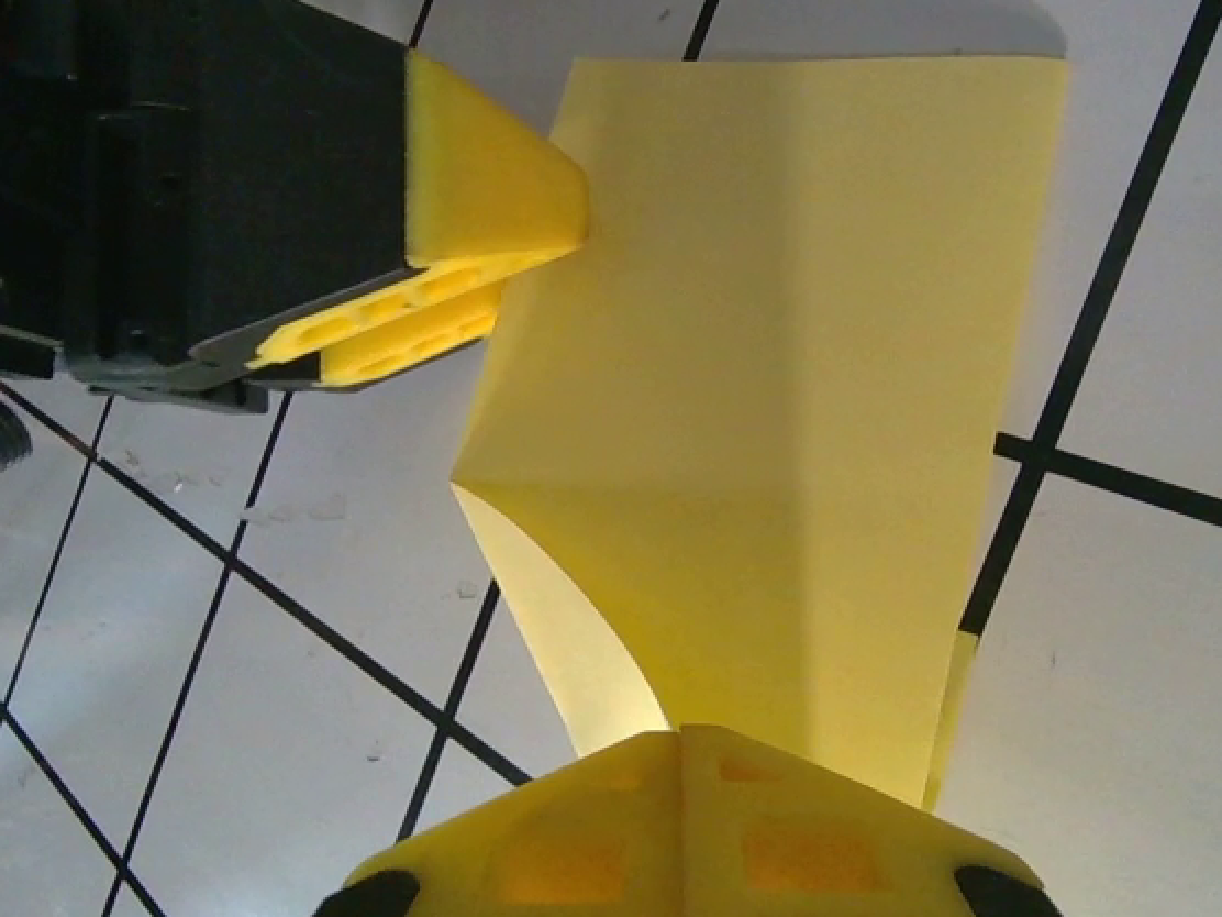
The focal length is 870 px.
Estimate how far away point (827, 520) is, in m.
0.150
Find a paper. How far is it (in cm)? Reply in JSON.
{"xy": [726, 465], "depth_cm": 15.7}
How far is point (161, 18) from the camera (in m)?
0.136
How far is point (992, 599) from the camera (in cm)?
14.4
